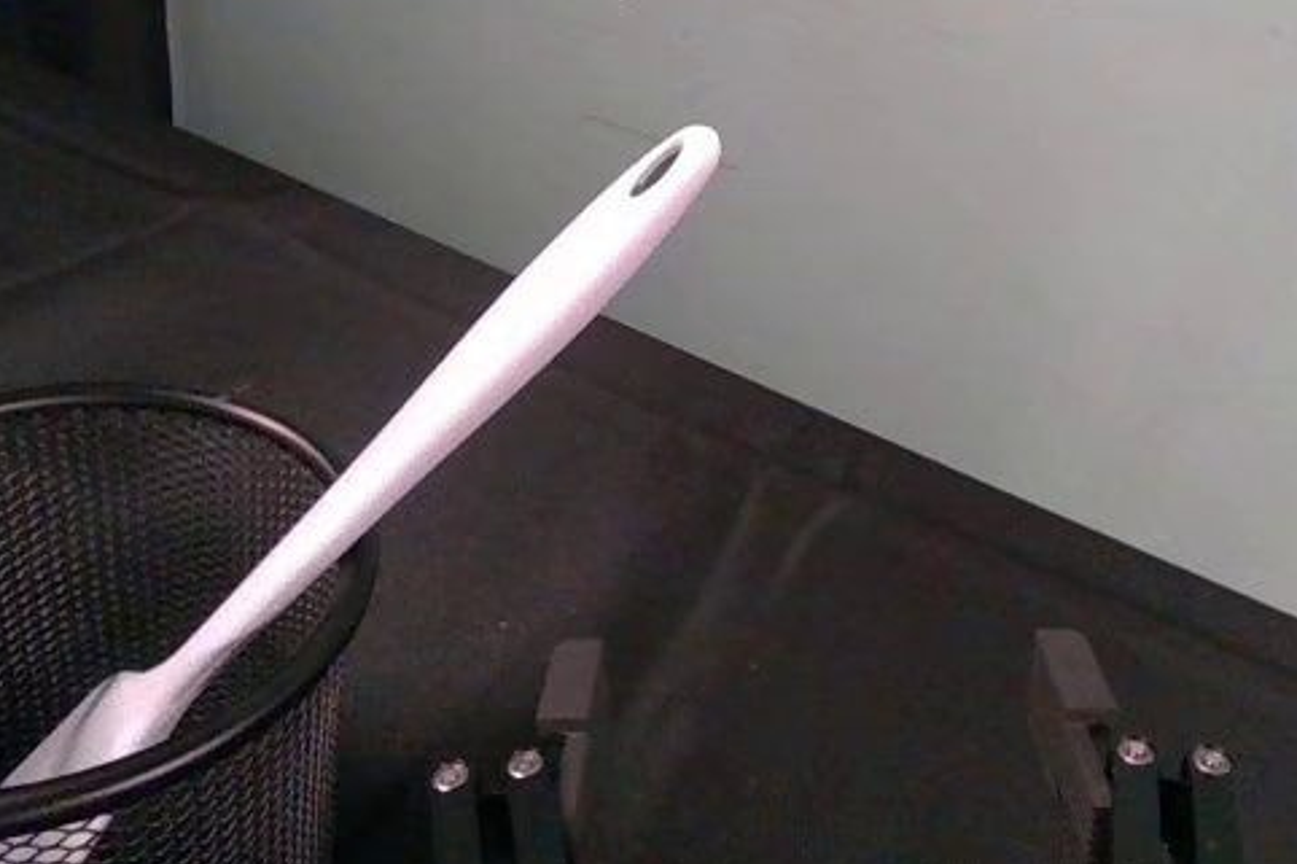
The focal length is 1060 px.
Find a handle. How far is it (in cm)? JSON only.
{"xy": [561, 292], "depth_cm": 14.7}
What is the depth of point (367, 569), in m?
0.173
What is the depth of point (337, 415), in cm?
35.6
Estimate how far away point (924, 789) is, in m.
0.283
